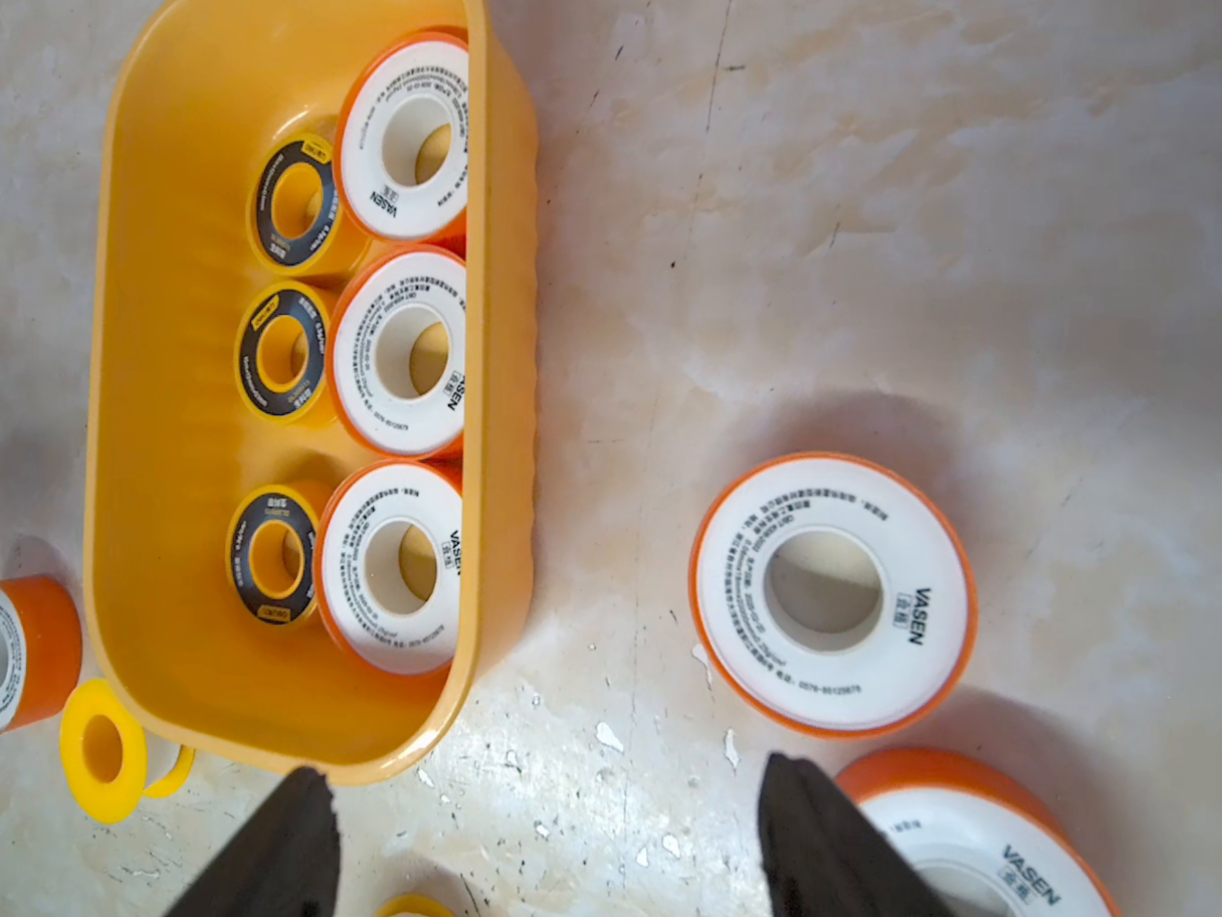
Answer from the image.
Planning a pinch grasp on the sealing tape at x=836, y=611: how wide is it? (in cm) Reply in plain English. Edge to edge, the sealing tape at x=836, y=611 spans 7.2 cm.
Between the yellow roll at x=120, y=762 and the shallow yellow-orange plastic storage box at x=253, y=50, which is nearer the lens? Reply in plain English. Between the yellow roll at x=120, y=762 and the shallow yellow-orange plastic storage box at x=253, y=50, the nearer to the camera turns out to be the shallow yellow-orange plastic storage box.
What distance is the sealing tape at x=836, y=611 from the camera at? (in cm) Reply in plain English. The sealing tape at x=836, y=611 sits 20.6 cm from the camera.
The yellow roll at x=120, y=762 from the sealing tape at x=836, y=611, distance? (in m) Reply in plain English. From the yellow roll at x=120, y=762 to the sealing tape at x=836, y=611 it is 0.313 m.
